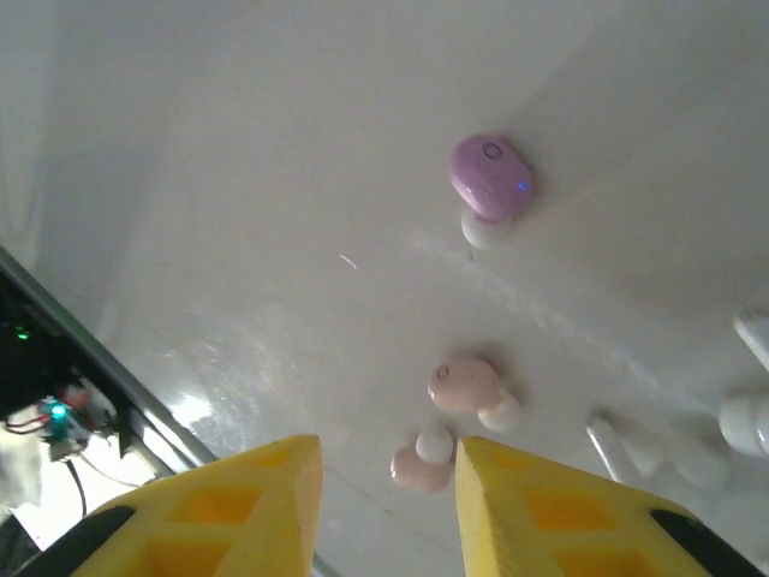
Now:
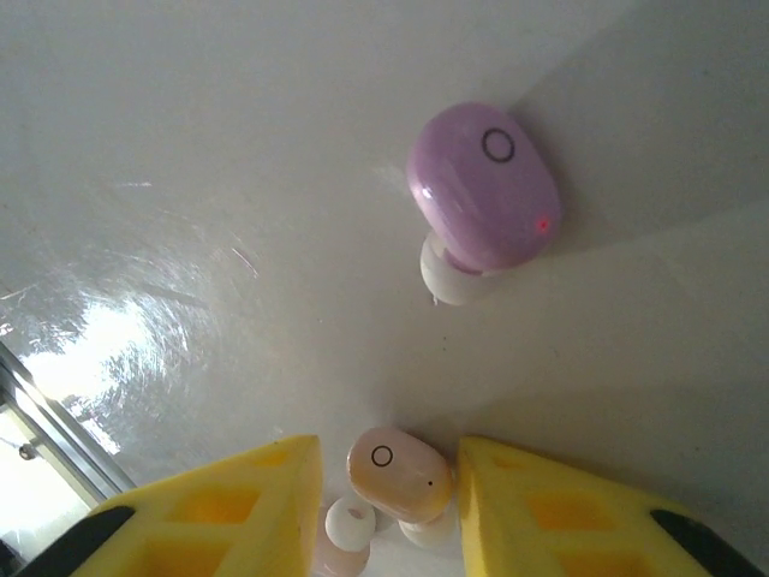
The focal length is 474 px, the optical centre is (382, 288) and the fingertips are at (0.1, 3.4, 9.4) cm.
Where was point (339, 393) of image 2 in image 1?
[418, 344]
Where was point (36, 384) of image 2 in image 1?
[173, 415]
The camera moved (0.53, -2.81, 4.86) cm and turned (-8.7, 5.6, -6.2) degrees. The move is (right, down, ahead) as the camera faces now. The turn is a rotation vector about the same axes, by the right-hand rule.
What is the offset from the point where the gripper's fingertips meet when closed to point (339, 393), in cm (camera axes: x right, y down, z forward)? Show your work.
Match in image 1: (418, 344)
Lens distortion: small
With the camera's turn undone = (418, 344) rotated by (8.7, -5.6, 6.2) degrees = (369, 273)
Parallax in y = 273 - 393 = -120 px
Pixels from centre = 273 - 288 = -15 px
Depth = (focal length * move down - pixels from centre * move ahead) / parallax = (474 * (-2.81) - (-15) * 4.86) / (-120) = (-1331.94 - (-72.9)) / (-120) = -1259.04 / (-120) = 10.5 cm
Right of the camera = (x - centre x) * depth / focal length = (339 - 382) * 10.5 / 474 = -1.0 cm
Down from the camera = (y - centre y) * depth / focal length = (393 - 288) * 10.5 / 474 = 2.3 cm
From the fingertips = (right, down, depth) - fingertips = (-1.0, 2.3, 10.5) - (0.1, 3.4, 9.4) = (-1.1, -1.1, 1.1) cm
Is that point where the fingertips would close? maybe
